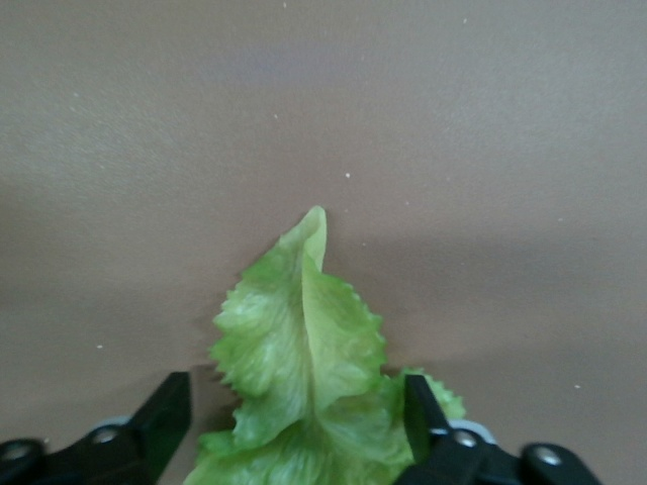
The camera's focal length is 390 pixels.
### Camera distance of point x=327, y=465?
5 in

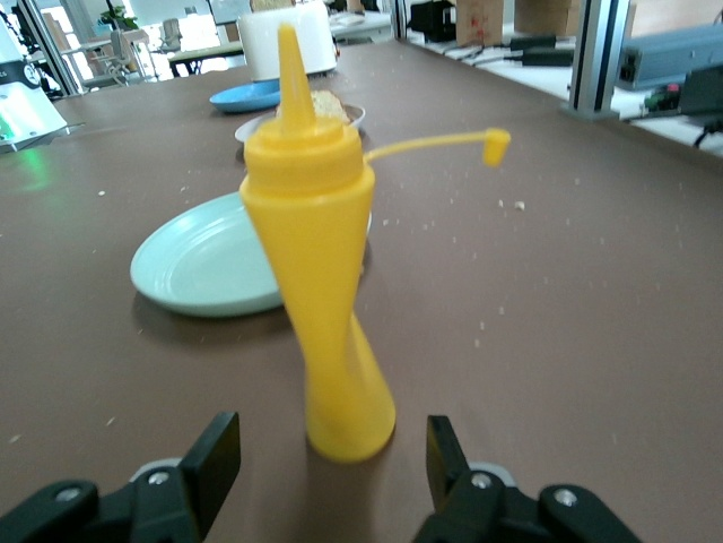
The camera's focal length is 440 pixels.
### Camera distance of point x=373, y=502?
7 in

